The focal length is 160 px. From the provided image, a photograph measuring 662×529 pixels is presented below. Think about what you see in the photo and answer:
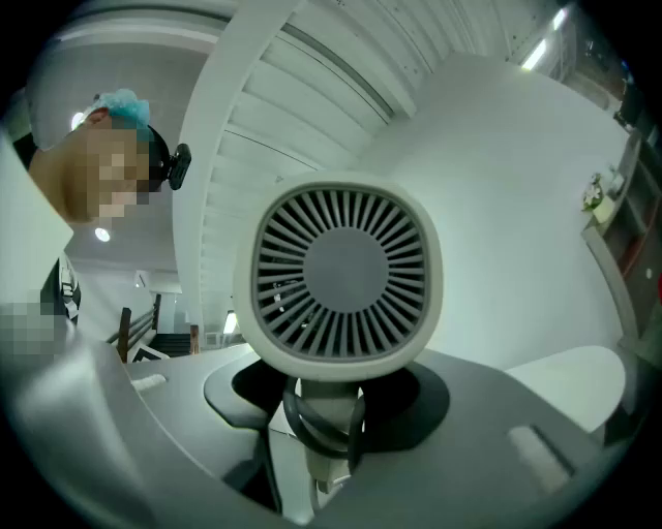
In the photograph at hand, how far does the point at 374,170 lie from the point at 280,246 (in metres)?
1.338

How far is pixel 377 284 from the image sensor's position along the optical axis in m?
0.062

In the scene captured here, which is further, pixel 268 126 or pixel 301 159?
pixel 301 159

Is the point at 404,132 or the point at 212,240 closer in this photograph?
the point at 404,132

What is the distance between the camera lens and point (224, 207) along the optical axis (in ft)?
4.023

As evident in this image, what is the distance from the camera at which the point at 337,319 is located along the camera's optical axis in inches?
2.34

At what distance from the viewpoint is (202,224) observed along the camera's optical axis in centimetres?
124.4

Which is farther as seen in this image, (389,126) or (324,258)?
(389,126)

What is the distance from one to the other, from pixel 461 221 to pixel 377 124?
3.486 feet

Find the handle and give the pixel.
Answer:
(325, 408)

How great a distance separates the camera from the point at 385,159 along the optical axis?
1.046m

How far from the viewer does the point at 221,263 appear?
5.797ft

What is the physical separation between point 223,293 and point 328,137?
264.6 cm

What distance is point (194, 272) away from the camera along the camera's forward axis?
1.645m

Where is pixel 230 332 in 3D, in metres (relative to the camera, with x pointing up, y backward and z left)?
(-1.518, -2.895, 2.195)

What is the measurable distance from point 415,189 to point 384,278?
107.8 centimetres

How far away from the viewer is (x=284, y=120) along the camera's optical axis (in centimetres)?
85.2

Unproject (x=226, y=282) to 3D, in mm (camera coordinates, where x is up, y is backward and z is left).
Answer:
(-300, -2085, 1578)
